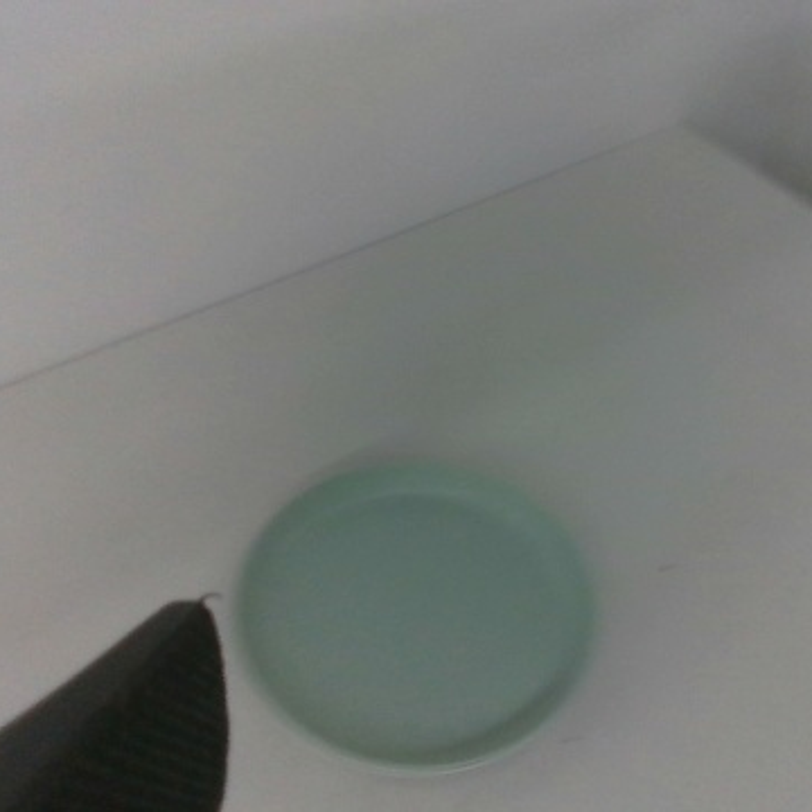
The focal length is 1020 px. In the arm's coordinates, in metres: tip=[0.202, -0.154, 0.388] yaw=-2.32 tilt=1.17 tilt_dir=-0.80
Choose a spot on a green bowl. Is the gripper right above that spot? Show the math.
Green bowl: at (413, 610)
Spot straight below the gripper: below the picture
Error right in the picture ≈ -0.020 m
Error up in the picture ≈ 0.252 m
Picture right, in the arm's axes = (cos(yaw), sin(yaw)) = (cos(-2.32), sin(-2.32)) = (-0.681, -0.732)
Picture up, in the arm's axes = (-sin(yaw), cos(yaw)) = (0.732, -0.681)
Move = error right * picture right + error up * picture up = -0.020 * (-0.681, -0.732) + 0.252 * (0.732, -0.681) = (0.198, -0.157) m
Goal = tip + move = (0.202, -0.154) + (0.198, -0.157) = (0.400, -0.311) m
Length of the move = sqrt(0.198^2 + (-0.157)^2) = 0.253 m
Lined up (within 0.02 m)? 0.253 >= 0.02, so no
